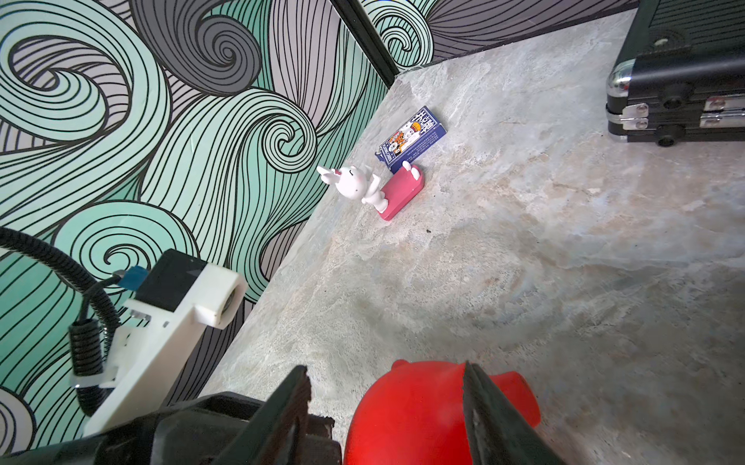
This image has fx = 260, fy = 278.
Determine the displacement, expressed in the gripper frame, that brings the fingertips to the black case near [676, 80]. (Unit: centimeters)
Answer: 18.1 centimetres right, 9.3 centimetres up and 12.1 centimetres forward from the fingertips.
